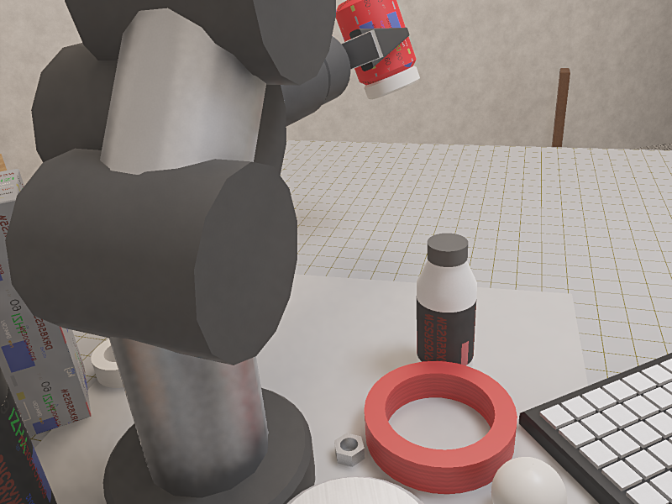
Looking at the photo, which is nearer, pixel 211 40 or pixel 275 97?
pixel 211 40

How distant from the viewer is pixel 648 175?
0.83 meters

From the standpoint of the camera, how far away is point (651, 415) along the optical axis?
40.9 centimetres

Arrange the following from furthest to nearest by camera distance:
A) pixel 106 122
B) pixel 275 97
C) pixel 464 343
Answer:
pixel 464 343 → pixel 275 97 → pixel 106 122

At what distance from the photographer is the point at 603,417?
0.41 metres

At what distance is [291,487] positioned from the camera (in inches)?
13.86

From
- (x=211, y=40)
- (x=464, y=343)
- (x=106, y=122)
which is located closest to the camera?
(x=211, y=40)

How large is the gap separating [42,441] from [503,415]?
0.34 m

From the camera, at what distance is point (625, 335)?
1.683ft

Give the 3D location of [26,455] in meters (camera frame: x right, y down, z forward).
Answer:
(-0.177, 0.117, 0.339)

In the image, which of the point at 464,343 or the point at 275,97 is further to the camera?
the point at 464,343

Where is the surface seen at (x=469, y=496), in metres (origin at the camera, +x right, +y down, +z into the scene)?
(0.085, 0.156, 0.378)

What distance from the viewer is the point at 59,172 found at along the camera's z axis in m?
0.29

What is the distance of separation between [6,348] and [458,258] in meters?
0.33

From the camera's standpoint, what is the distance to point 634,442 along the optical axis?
1.266 feet

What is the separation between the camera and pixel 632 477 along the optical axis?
362mm

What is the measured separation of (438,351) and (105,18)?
12.54 inches

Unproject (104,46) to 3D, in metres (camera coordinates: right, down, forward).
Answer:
(-0.123, -0.109, 0.314)

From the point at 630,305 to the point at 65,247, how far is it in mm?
490

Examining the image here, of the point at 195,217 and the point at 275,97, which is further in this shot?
the point at 275,97

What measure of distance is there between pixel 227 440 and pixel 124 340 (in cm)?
8.5

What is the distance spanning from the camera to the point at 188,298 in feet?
0.83

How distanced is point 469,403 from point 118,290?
28.6 centimetres
